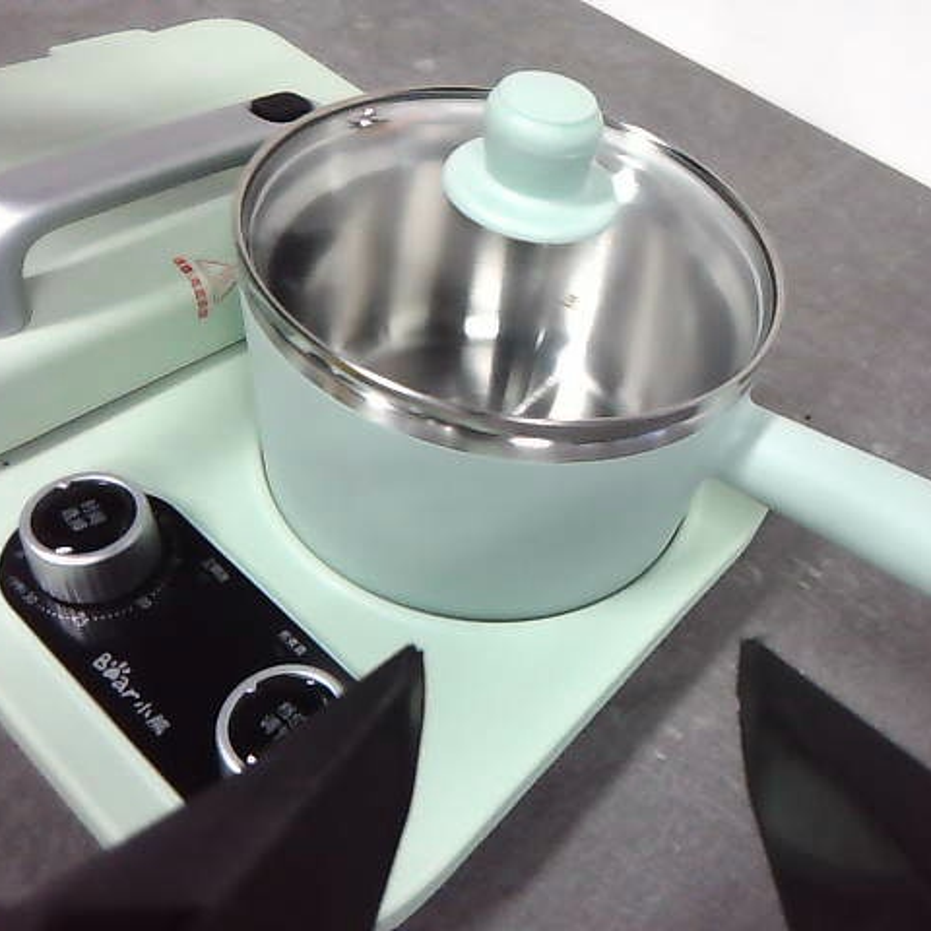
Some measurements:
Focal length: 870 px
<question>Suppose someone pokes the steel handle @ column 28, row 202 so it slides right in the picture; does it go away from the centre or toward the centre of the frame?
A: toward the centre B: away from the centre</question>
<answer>A: toward the centre</answer>
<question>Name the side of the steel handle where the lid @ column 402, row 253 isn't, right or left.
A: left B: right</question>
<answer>A: left</answer>
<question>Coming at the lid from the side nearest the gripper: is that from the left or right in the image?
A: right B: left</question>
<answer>A: right</answer>
